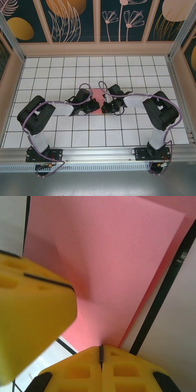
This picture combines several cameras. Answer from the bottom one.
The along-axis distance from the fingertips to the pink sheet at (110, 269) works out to 1.0 centimeters.
